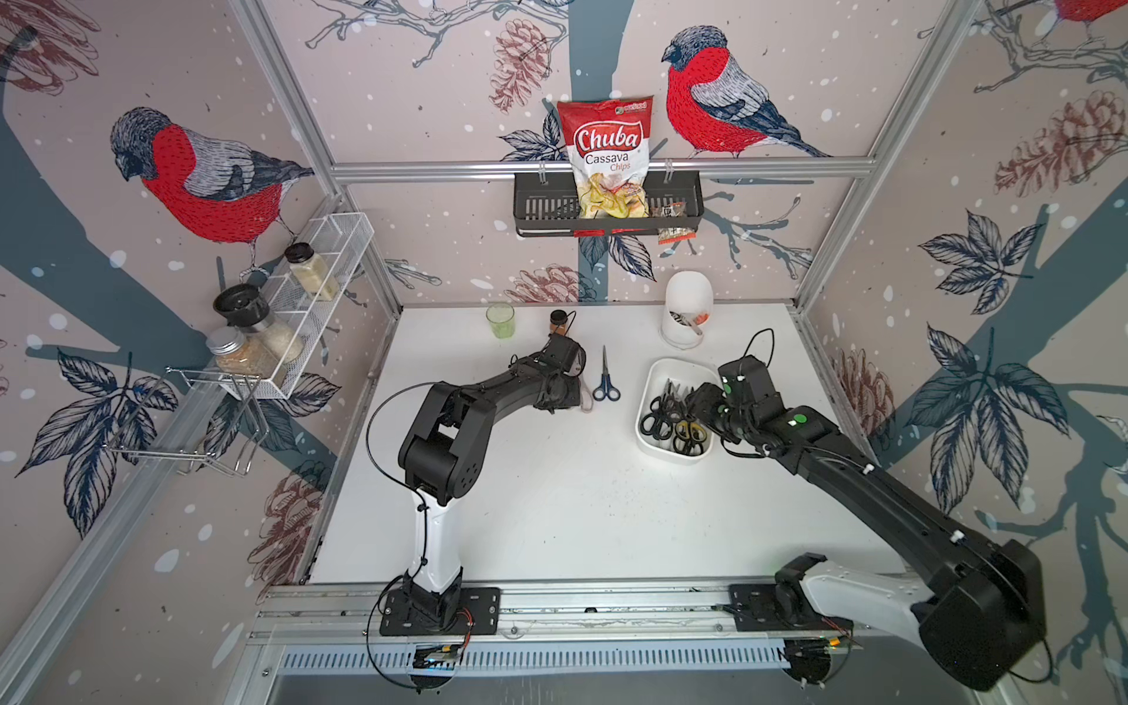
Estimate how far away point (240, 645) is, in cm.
71.5
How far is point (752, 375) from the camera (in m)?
0.604
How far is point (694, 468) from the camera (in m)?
0.915
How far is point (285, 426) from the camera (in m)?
0.837
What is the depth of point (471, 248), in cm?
114.6
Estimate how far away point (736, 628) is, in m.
0.732
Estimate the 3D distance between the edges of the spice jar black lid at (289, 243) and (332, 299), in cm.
11.4
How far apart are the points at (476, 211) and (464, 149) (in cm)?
17.0
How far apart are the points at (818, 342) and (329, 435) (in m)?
1.277
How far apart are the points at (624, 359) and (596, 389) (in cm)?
11.6
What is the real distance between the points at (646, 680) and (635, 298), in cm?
89.1
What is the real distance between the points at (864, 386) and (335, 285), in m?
1.183
